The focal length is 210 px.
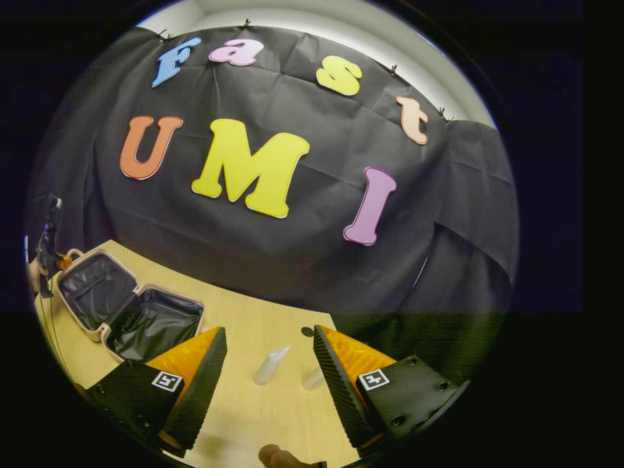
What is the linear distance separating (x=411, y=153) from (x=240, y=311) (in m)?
0.97

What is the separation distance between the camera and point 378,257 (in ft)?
2.84

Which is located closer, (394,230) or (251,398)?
(251,398)

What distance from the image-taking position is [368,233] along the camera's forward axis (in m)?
0.81

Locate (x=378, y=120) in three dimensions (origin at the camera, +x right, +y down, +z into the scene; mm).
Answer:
(287, -505, 710)

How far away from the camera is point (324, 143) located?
697mm

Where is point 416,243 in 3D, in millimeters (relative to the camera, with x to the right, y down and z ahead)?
(487, 36, 908)

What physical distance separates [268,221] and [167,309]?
46.3cm

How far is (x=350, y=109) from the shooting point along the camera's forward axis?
681 millimetres

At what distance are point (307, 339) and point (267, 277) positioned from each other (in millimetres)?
304

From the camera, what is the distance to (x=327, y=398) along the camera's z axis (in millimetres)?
423

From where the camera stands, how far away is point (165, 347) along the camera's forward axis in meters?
0.34

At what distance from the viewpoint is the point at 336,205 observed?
2.463 ft

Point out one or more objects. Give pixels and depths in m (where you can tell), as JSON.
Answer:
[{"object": "white pump bottle", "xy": [313, 378]}, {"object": "suitcase", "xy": [104, 338]}, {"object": "white tube", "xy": [270, 365], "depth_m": 0.357}]

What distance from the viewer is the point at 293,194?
0.72 meters

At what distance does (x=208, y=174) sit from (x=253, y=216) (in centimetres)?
23.1

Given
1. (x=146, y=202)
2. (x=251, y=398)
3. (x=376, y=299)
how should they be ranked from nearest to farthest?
(x=251, y=398)
(x=146, y=202)
(x=376, y=299)

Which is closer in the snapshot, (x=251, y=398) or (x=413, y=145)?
(x=251, y=398)
